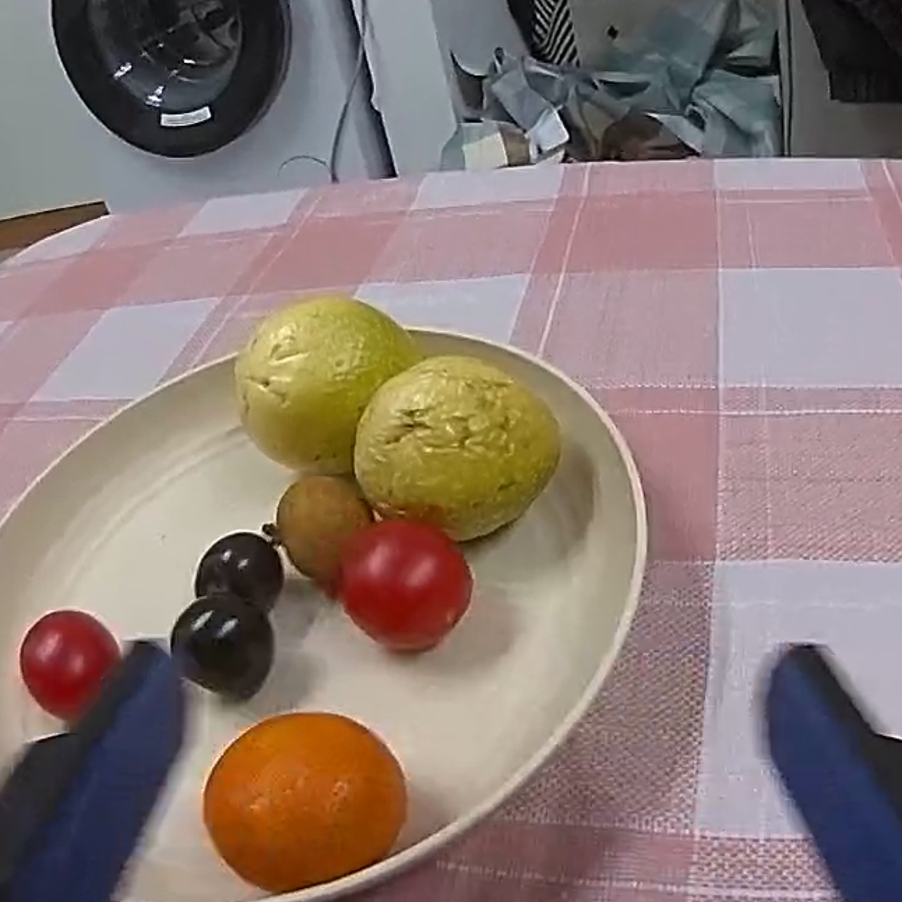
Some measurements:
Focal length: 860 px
Q: Relative to the red tomato at <408, 582>, where is the orange at <307, 797> along the camera's left/right, up/down and forward/back axes? Measure in cm. Roughly is fine.
A: left: 2 / down: 3 / back: 5
Q: The orange at <307, 797> is fixed in place; which horizontal direction should the cream plate at <113, 532> be shifted to reach it?
A: right
Q: Is the red tomato at <408, 582> narrow enough to fit between fingers that open to 1.4 centimeters? Return a boolean.
A: false
Q: Which direction on screen, down or up, brings the washing machine at <191, 78> to the red tomato at <408, 582>?
A: down
Q: To reach the washing machine at <191, 78>, which is stationary, would the red tomato at <408, 582> move closer to the camera or farther from the camera?
A: farther
Q: Toward the orange at <307, 797> in the image: is the cream plate at <113, 532> moved up or down?
A: down
Q: In this wrist-camera shot, is the washing machine at <191, 78> to the right or the left of the red tomato at <408, 582>?
A: left
